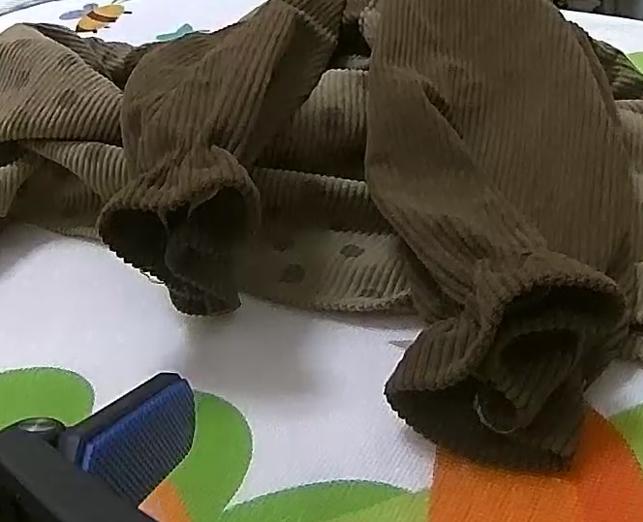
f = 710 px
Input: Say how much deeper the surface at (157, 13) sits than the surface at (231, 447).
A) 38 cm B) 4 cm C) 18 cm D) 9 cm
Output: A
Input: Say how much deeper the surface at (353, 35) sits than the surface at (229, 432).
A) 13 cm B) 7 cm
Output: A
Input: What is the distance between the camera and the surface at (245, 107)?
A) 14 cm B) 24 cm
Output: B
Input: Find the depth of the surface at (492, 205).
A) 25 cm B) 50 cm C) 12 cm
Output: A
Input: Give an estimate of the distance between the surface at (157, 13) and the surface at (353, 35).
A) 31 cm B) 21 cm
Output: A
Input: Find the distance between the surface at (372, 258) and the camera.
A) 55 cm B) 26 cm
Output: B
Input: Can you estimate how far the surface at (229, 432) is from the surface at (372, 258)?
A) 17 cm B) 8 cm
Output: B
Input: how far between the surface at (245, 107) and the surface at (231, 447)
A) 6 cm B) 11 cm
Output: B
